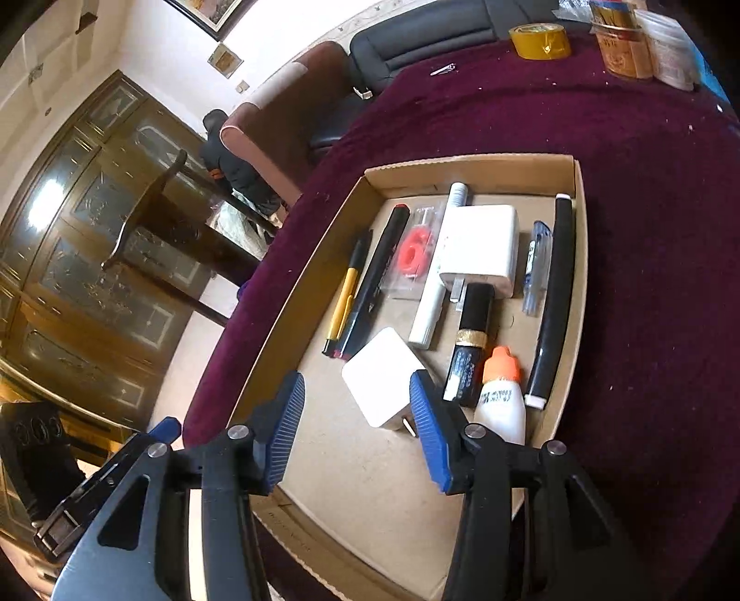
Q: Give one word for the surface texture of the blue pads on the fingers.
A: Ridged
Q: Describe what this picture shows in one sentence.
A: A gripper with blue-padded fingers is over a shallow cardboard box of pens, markers, white blocky objects and a small bottle, set on a dark purple cloth in a room.
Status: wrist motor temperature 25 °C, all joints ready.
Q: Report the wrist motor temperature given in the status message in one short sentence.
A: The wrist motor temperature is 25 °C.
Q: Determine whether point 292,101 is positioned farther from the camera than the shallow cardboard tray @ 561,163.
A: Yes.
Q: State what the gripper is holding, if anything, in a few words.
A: Nothing, the jaws are open
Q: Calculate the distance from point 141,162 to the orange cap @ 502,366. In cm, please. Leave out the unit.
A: 342.9
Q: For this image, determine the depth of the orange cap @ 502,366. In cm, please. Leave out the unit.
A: 12.8
